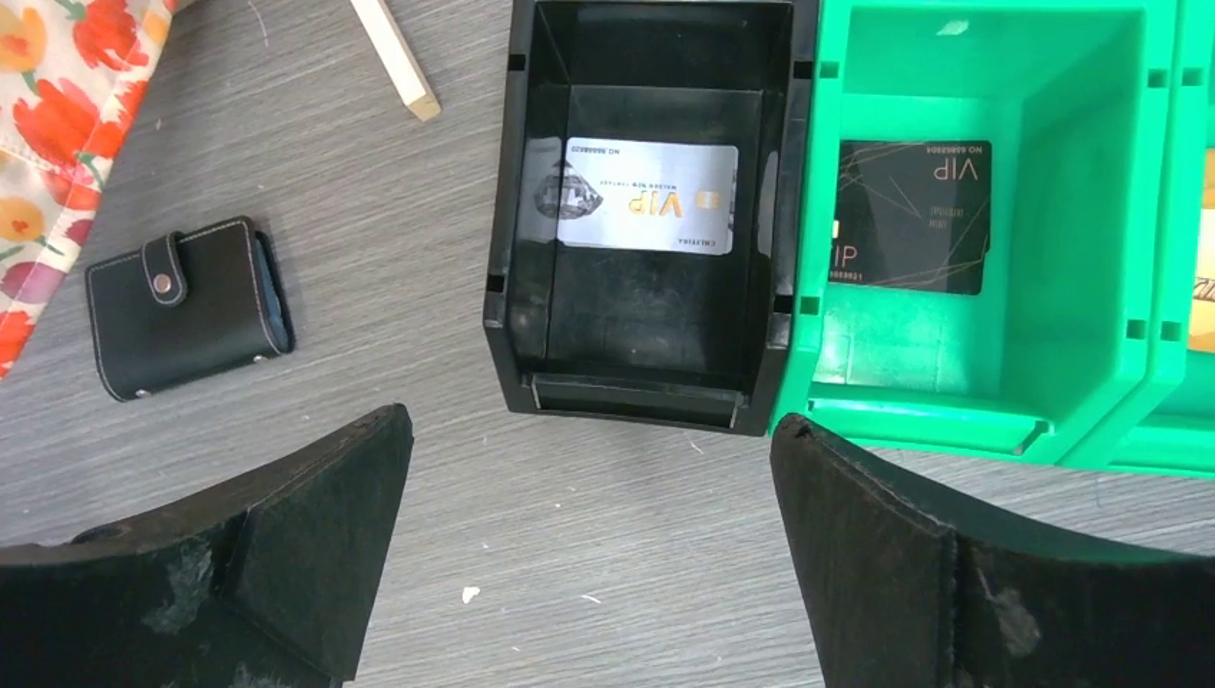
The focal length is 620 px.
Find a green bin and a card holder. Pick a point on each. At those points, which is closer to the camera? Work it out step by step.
Green bin: at (985, 373), depth ≈ 29.4 cm
Card holder: at (188, 307), depth ≈ 32.9 cm
Compare the depths: 29.4 < 32.9
Answer: green bin
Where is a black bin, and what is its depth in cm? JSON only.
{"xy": [639, 333], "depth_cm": 31.5}
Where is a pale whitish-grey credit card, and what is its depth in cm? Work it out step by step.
Position in the image: (646, 192)
Edge pixels: (639, 248), (646, 143)
Apparent size = √((646 - 639)² + (248 - 143)²) = 105 px
Real size ≈ 5.4 cm
Depth = focal length · real size / apparent size = 620 · 5.4 / 105 = 31.9 cm
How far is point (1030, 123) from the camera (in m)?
0.28
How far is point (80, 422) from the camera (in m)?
0.36
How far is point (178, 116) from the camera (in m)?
0.35
